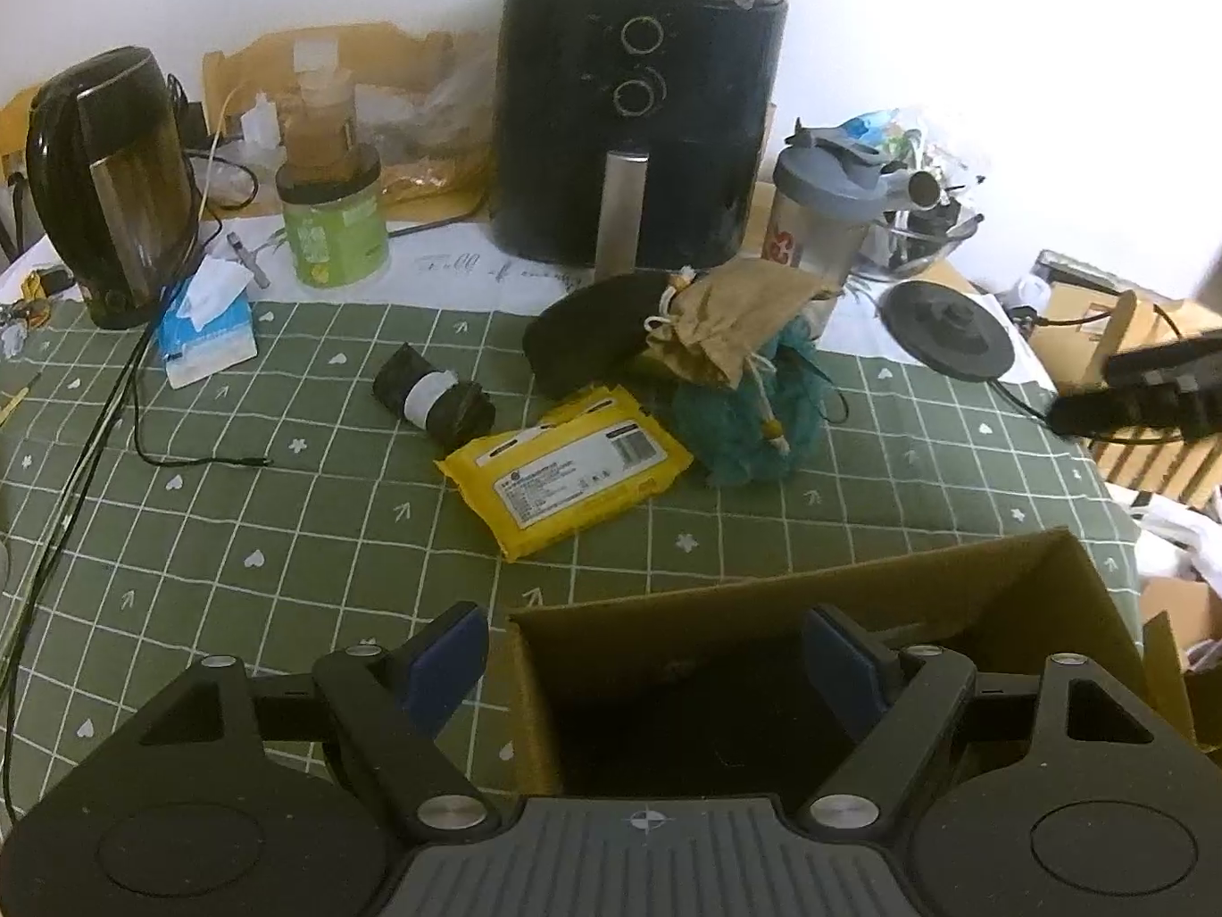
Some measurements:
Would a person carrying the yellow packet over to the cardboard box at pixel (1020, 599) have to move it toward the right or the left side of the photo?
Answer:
Right
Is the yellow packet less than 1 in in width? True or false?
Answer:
False
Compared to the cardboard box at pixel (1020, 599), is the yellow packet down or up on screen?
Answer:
Up
